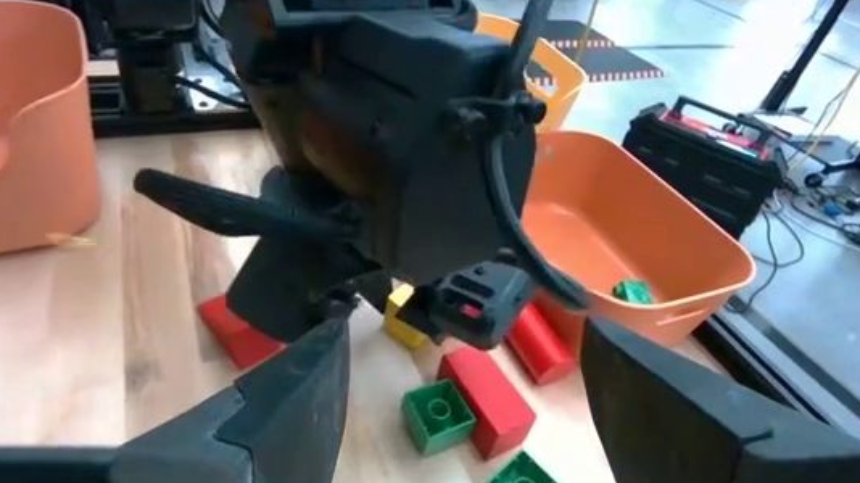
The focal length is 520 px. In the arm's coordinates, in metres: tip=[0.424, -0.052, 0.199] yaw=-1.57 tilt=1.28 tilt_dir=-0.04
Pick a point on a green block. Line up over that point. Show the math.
Green block: pixel (435, 411)
Where the gripper would land: below the picture
Offset right in the picture: about 0.024 m
Offset up in the picture: about 0.114 m
Picture right, in the arm's axes = (cos(yaw), sin(yaw)) = (cos(-1.57), sin(-1.57)) = (0.001, -1.000)
Picture up, in the arm's axes = (-sin(yaw), cos(yaw)) = (1.000, 0.001)
Move = offset right * picture right + offset up * picture up = 0.024 * (0.001, -1.000) + 0.114 * (1.000, 0.001) = (0.114, -0.024) m
Goal = tip + move = (0.424, -0.052) + (0.114, -0.024) = (0.538, -0.076) m
Length of the move = sqrt(0.114^2 + (-0.024)^2) = 0.116 m
Lined up to begin with (within 0.02 m)? 0.116 >= 0.02, so no
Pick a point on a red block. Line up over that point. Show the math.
Red block: pixel (504, 412)
Where the gripper would land: below the picture
Offset right in the picture: about 0.062 m
Offset up in the picture: about 0.106 m
Picture right, in the arm's axes = (cos(yaw), sin(yaw)) = (cos(-1.57), sin(-1.57)) = (0.001, -1.000)
Picture up, in the arm's axes = (-sin(yaw), cos(yaw)) = (1.000, 0.001)
Move = offset right * picture right + offset up * picture up = 0.062 * (0.001, -1.000) + 0.106 * (1.000, 0.001) = (0.106, -0.062) m
Goal = tip + move = (0.424, -0.052) + (0.106, -0.062) = (0.530, -0.114) m
Length of the move = sqrt(0.106^2 + (-0.062)^2) = 0.123 m
Lined up to begin with (within 0.02 m)? 0.123 >= 0.02, so no
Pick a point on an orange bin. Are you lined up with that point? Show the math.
Orange bin: pixel (616, 227)
Where the gripper would land: below the picture
Offset right in the picture: about 0.191 m
Offset up in the picture: about 0.311 m
Picture right, in the arm's axes = (cos(yaw), sin(yaw)) = (cos(-1.57), sin(-1.57)) = (0.001, -1.000)
Picture up, in the arm's axes = (-sin(yaw), cos(yaw)) = (1.000, 0.001)
Move = offset right * picture right + offset up * picture up = 0.191 * (0.001, -1.000) + 0.311 * (1.000, 0.001) = (0.311, -0.191) m
Goal = tip + move = (0.424, -0.052) + (0.311, -0.191) = (0.735, -0.243) m
Length of the move = sqrt(0.311^2 + (-0.191)^2) = 0.365 m
Lined up (within 0.02 m)? 0.365 >= 0.02, so no
